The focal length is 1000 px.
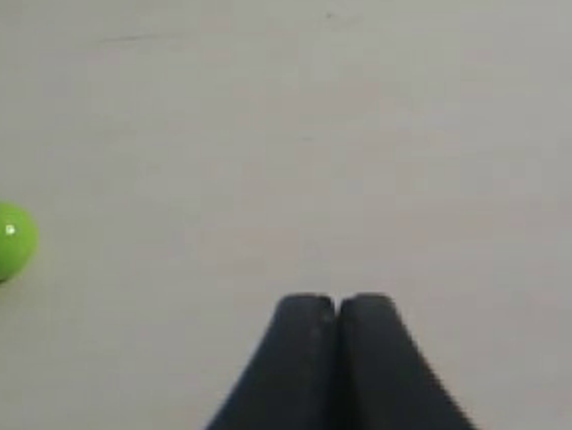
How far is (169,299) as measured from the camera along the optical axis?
392 millimetres

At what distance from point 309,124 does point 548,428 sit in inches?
7.75

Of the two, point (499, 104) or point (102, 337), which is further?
point (499, 104)

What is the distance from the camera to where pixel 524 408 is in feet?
1.10

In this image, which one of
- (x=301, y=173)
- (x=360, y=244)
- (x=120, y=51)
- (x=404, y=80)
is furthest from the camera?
(x=120, y=51)

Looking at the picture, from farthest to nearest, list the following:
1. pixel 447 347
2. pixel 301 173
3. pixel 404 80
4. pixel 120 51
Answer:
pixel 120 51, pixel 404 80, pixel 301 173, pixel 447 347

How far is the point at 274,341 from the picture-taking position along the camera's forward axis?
0.342 ft

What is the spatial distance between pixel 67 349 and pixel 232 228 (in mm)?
83

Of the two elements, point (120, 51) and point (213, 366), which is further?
point (120, 51)

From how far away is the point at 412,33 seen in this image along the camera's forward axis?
1.747 ft

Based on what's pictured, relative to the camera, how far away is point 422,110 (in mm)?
474

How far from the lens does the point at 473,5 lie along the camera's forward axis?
1.805ft

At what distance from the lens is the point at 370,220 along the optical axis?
1.362 ft

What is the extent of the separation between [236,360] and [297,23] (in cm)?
25.0

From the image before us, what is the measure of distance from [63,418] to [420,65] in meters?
0.25

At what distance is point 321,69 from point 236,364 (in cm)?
19.8

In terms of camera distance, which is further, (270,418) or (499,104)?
(499,104)

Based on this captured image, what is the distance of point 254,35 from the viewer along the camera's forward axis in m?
0.55

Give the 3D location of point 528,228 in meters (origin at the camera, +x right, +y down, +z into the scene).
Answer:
(0.097, 0.005, 0.400)

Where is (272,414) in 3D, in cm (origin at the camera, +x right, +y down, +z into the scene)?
(-0.1, 1.7, 9.1)

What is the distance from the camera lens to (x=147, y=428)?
1.133 ft

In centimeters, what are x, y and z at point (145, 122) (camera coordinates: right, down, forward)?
(-6.9, -4.5, 48.9)

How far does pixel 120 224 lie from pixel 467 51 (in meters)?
0.20
